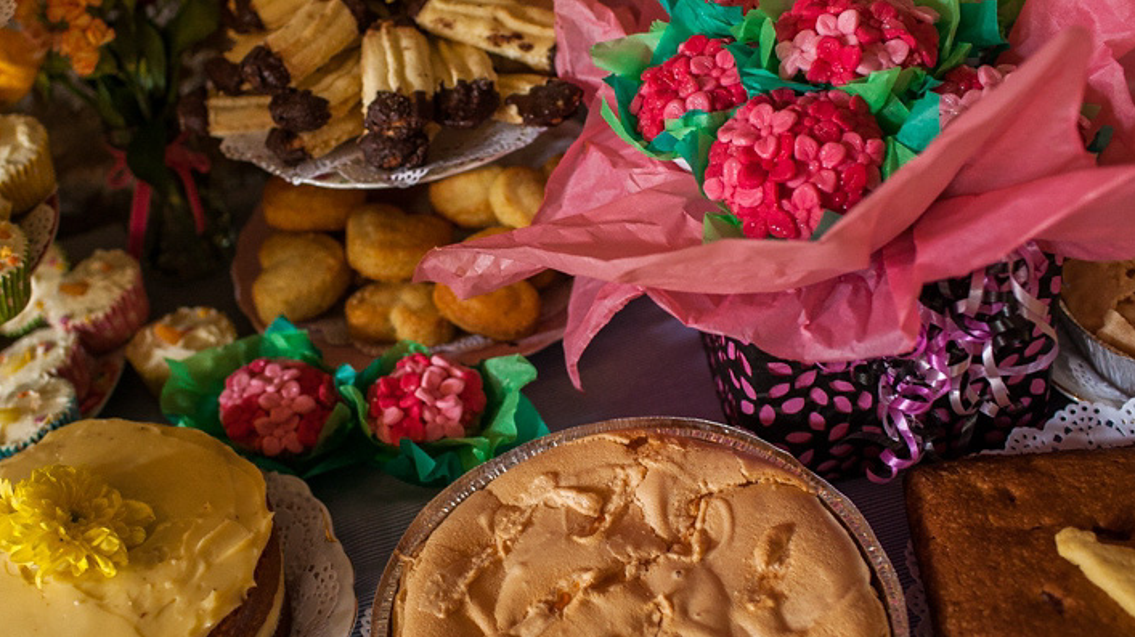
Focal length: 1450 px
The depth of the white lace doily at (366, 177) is 813 millimeters.
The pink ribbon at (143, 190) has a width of 69 millimeters.
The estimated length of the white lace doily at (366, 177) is 185 millimeters.
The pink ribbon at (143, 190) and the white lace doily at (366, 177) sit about 193 millimeters from each other.
